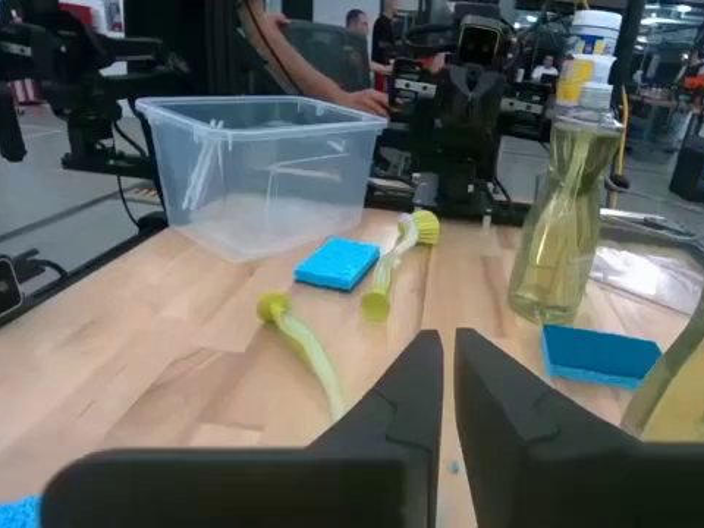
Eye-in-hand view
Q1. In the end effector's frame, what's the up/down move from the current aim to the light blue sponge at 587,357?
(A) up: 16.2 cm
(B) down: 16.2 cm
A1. (B) down: 16.2 cm

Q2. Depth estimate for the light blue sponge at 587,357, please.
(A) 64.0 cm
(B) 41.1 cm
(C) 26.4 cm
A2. (B) 41.1 cm

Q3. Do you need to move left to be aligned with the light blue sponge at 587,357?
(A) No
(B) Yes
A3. (A) No

